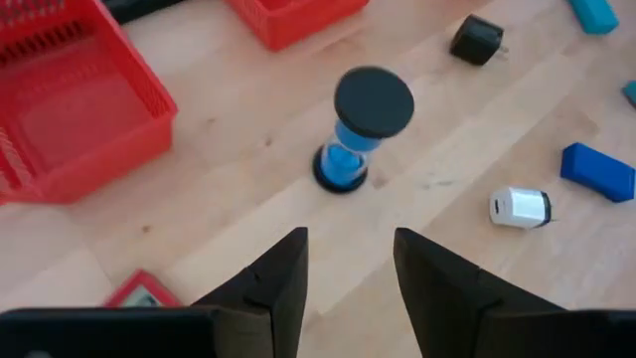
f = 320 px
Suppose the fingertips of the gripper sit at the origin. Along the camera axes, x right, y down, z forward, where is the blue sand timer, in millimeters?
(20, -67, 72)
I need the 3D location of the small red-framed display in the camera's coordinate frame (x right, y down, z forward). What is it in millimeters?
(-117, 72, 210)
